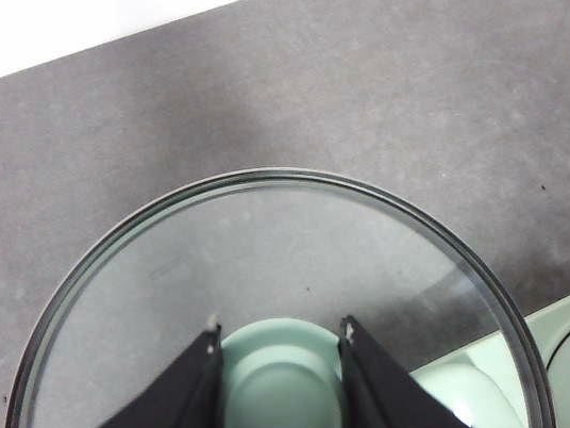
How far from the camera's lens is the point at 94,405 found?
34.8 cm

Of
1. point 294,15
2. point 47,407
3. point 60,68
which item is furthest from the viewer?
point 294,15

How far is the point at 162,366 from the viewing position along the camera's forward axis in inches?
14.19

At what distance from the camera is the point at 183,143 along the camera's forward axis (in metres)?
0.42

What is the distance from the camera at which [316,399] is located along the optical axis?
3.97 inches

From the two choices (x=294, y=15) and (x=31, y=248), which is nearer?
(x=31, y=248)

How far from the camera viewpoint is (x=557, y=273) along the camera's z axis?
0.39 meters

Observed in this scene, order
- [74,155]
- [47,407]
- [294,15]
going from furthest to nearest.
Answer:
[294,15] → [74,155] → [47,407]

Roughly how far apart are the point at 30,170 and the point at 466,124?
38.3 centimetres

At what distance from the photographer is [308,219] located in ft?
1.31

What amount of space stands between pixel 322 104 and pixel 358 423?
0.37m

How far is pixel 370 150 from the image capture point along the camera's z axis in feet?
1.41

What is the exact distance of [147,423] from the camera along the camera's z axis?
0.08 m

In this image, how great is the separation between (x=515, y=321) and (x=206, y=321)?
26.4cm

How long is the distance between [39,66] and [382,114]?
12.42 inches

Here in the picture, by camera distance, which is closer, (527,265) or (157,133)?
(527,265)

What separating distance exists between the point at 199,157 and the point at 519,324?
0.32 meters

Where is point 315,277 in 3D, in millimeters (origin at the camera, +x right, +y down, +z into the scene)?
(24, 51, 386)

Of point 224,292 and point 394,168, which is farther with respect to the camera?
point 394,168

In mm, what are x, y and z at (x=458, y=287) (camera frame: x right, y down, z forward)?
(138, 59, 384)

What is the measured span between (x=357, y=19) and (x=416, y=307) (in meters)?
0.28

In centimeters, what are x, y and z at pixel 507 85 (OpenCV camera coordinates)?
(20.8, -11.9, 45.6)

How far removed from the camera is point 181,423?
0.08 metres
